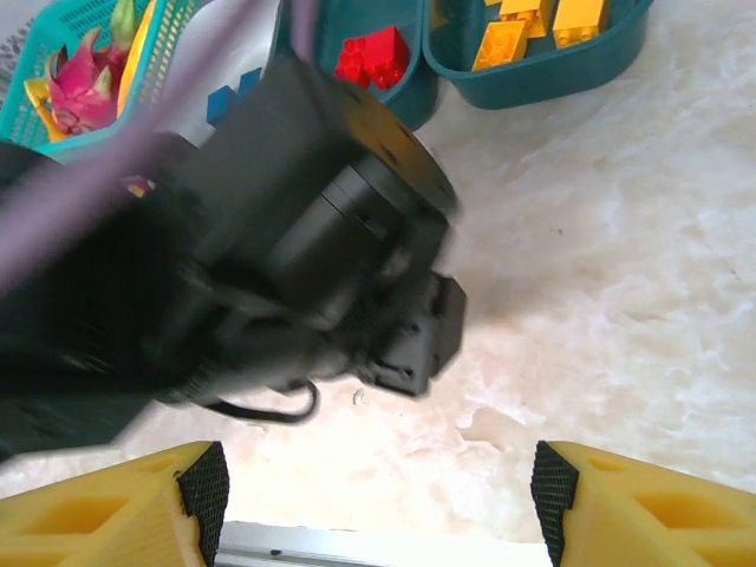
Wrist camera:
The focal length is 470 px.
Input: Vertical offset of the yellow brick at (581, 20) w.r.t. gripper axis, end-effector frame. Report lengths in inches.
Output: up by 4.0
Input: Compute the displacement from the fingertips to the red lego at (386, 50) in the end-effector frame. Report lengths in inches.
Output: right by 0.4, up by 3.3, forward by 16.1
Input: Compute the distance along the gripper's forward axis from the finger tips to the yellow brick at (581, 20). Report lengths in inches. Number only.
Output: 12.6
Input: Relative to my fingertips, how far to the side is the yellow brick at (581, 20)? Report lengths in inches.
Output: right by 5.9
